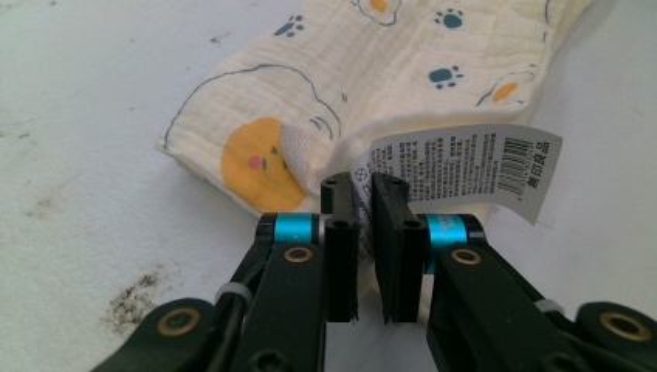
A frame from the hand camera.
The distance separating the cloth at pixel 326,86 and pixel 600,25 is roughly 15.6 cm.
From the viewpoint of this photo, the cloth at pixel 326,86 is 15.3 cm away.
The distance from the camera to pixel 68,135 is 17.4 cm.
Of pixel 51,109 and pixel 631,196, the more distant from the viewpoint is pixel 51,109.
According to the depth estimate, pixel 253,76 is 14.9 cm from the camera.
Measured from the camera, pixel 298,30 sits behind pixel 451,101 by 2.2 cm.
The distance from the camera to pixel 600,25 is 18.1 cm.
